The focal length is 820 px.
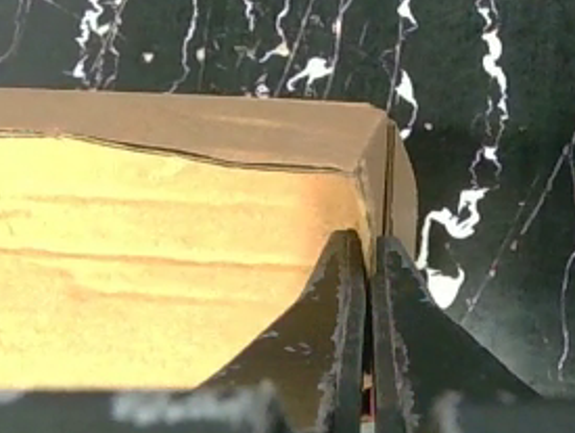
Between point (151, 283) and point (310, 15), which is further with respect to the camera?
point (310, 15)

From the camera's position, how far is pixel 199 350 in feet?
0.560

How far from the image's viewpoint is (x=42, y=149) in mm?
171

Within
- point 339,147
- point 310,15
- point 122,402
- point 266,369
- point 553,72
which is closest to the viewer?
point 122,402

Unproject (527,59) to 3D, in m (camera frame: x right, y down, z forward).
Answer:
(0.099, -0.064, 0.325)

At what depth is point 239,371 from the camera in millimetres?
90

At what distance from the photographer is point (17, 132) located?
0.174 m

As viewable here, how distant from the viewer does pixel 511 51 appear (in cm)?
32.8

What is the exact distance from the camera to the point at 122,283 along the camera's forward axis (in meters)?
0.172

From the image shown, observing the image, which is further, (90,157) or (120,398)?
(90,157)

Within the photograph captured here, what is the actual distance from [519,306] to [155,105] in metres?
0.200

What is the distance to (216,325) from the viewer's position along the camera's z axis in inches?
6.62

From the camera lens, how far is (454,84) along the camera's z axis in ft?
1.102

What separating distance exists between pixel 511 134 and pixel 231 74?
12.9 cm

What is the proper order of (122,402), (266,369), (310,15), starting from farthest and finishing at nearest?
1. (310,15)
2. (266,369)
3. (122,402)

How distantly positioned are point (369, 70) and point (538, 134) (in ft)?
0.254

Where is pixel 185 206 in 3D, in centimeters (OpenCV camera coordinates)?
(-2.0, -0.2, 16.3)

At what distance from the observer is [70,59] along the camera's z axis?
0.400 m

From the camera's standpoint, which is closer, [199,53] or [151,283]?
[151,283]

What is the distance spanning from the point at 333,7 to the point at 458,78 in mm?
65

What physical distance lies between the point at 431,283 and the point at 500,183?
0.166 feet

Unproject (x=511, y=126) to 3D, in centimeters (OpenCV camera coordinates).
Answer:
(9.2, -3.7, 32.8)

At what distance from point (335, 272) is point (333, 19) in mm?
252
